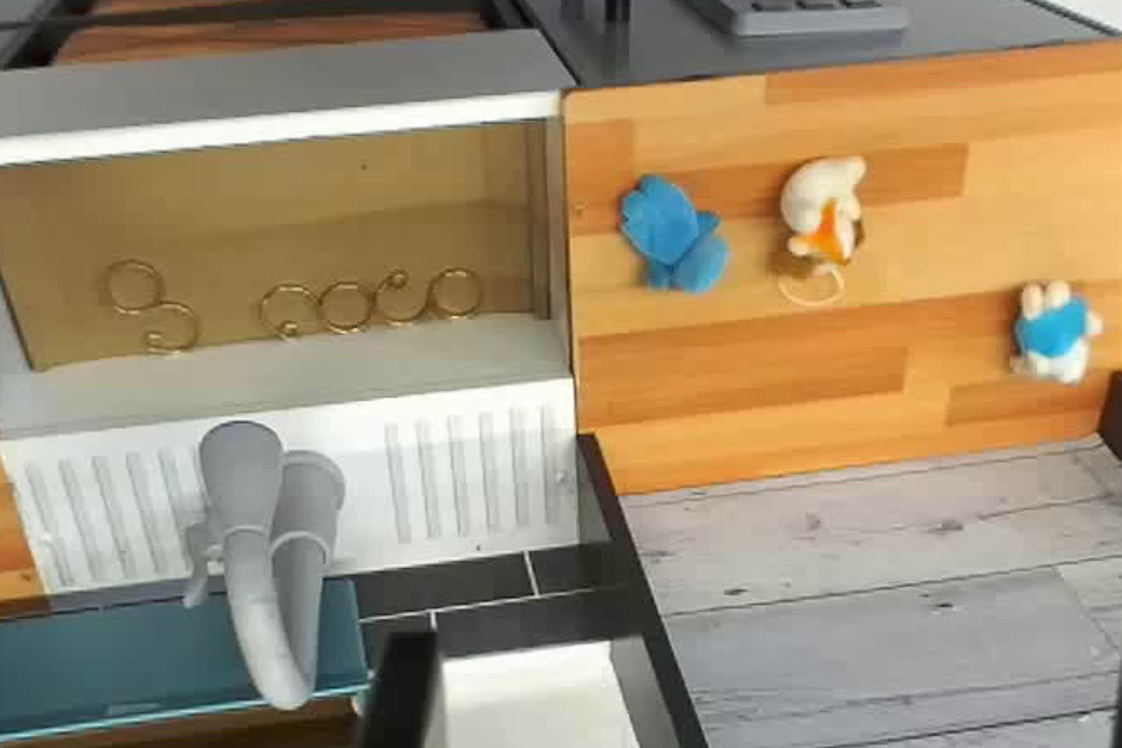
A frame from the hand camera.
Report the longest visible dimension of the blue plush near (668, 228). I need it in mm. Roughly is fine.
68 mm.
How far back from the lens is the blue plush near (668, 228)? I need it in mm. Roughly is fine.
667 mm.
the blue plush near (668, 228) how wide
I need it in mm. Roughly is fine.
46 mm.
